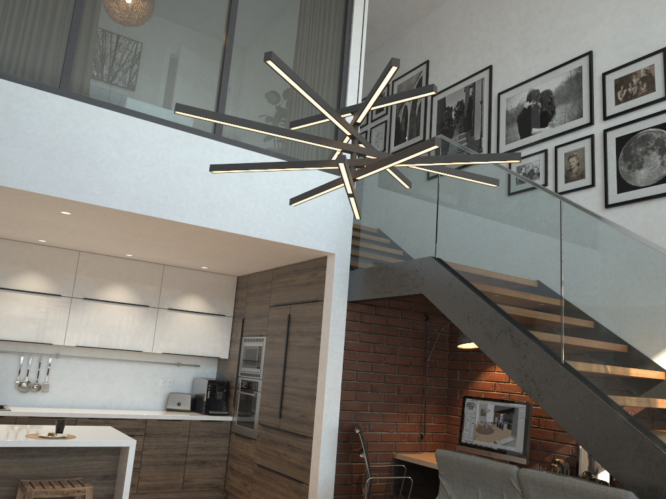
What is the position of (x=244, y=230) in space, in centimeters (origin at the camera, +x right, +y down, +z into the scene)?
(-70, -15, 454)

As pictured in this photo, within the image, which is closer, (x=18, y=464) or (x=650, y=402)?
(x=650, y=402)

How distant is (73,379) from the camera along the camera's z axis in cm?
592

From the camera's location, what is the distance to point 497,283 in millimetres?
3656

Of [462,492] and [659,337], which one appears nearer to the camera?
[659,337]

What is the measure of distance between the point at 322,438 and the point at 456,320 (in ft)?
5.34

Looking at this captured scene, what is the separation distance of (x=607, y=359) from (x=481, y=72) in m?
3.69

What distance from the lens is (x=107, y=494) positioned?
396cm

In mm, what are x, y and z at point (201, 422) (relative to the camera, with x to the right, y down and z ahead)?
(-1360, 1798, 5984)

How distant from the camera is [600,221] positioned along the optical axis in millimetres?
3124

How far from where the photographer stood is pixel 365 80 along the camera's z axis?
25.3 feet

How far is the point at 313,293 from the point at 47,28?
289cm

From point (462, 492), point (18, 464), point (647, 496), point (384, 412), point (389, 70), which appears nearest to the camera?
point (389, 70)

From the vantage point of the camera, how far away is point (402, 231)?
4.58m

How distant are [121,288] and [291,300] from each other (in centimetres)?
187

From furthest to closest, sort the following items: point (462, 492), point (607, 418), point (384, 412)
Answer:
point (384, 412), point (462, 492), point (607, 418)

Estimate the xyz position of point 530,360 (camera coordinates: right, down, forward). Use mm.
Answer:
(1128, 637, 3296)

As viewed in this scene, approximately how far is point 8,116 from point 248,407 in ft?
14.7

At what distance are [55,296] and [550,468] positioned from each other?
4.67 m

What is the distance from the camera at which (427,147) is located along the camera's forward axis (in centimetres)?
161

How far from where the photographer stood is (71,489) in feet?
11.5

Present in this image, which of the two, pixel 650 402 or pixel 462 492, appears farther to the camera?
pixel 462 492

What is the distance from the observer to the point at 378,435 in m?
4.97
